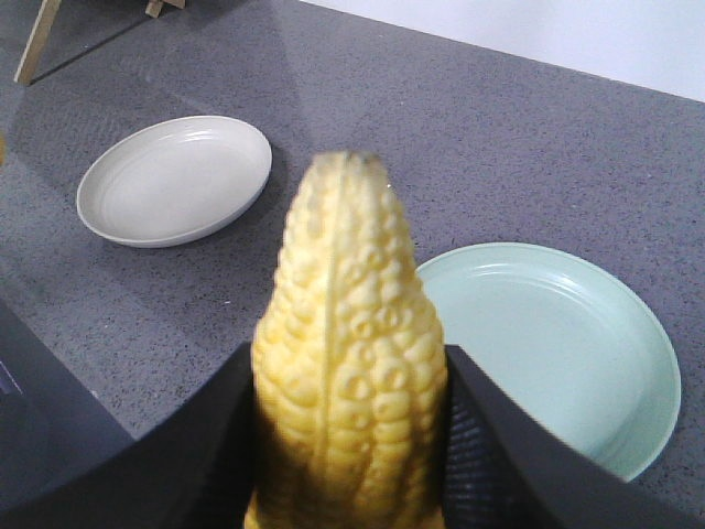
Prompt: Quick one: depth of the spot at pixel (452,116)?
A) 1339 millimeters
B) 619 millimeters
Response: B

Prompt: Would the spot at pixel (326,445) be farther from the viewpoint than the spot at pixel (616,263)?
A) No
B) Yes
Response: A

Prompt: What's the depth to the spot at pixel (461,486)?
A) 182 millimeters
B) 93 millimeters
Response: B

Prompt: Which is the closer of the two, the spot at pixel (556,241) or the spot at pixel (69,127)?
A) the spot at pixel (69,127)
B) the spot at pixel (556,241)
Response: B

Prompt: Compute the depth of the spot at pixel (299,470) in camera coordinates.
A) 58 millimeters
B) 89 millimeters
Response: B

